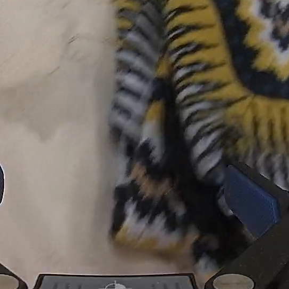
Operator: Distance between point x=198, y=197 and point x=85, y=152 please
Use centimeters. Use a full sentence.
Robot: Point x=85, y=152 lies at a distance from point x=198, y=197 of about 7.2 centimeters.
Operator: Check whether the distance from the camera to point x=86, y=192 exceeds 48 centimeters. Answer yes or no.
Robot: No.
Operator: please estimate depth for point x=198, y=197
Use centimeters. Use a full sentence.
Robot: The photo places point x=198, y=197 at a depth of 23.5 centimeters.
